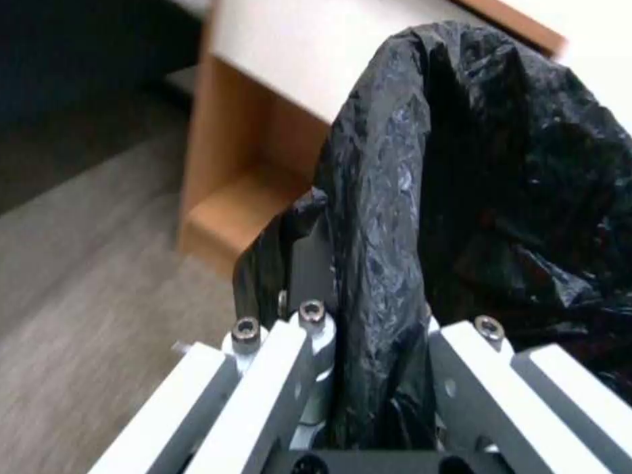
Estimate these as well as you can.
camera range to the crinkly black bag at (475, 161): 7.1 inches
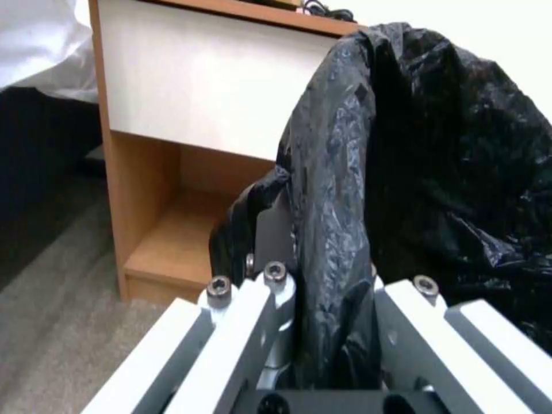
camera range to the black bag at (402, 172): 7.4 inches
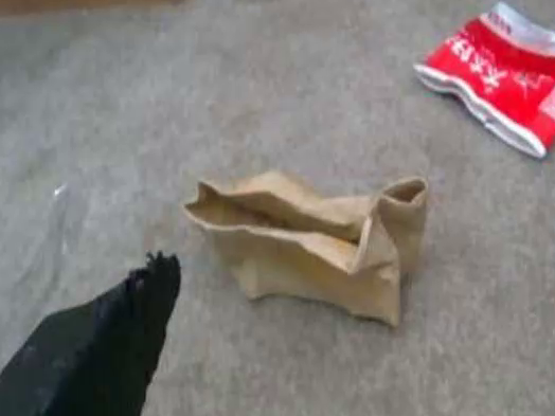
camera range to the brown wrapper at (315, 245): 13.8 inches
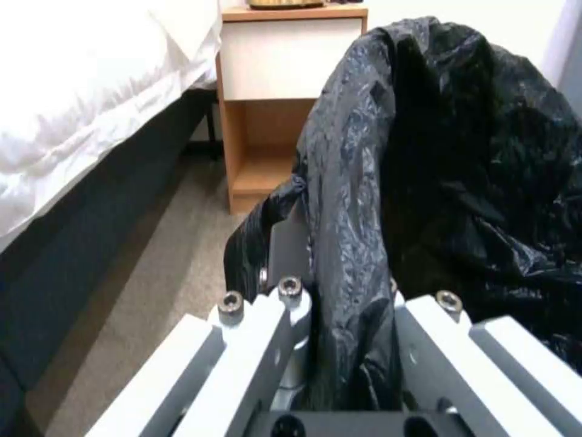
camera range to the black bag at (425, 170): 7.4 inches
